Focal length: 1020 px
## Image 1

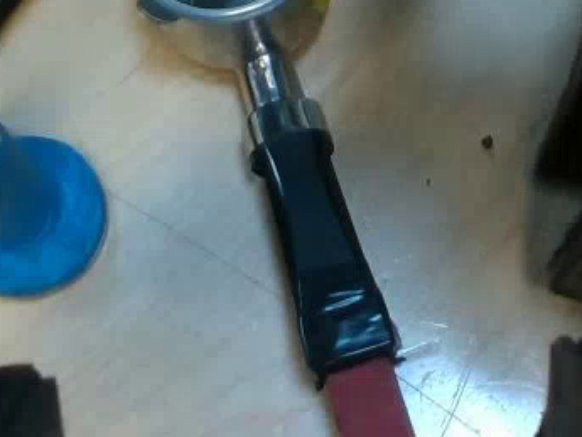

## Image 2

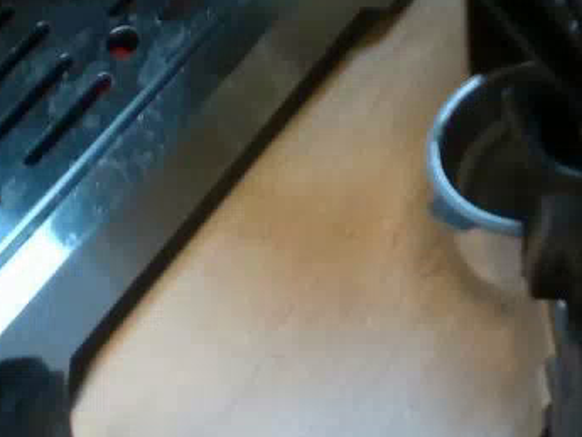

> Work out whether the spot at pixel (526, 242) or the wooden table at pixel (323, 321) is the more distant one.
wooden table at pixel (323, 321)
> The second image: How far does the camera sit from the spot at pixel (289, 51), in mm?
321
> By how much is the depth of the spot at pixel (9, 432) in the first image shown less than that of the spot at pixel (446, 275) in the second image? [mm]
218
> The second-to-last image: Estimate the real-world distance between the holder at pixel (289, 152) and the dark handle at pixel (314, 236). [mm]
28
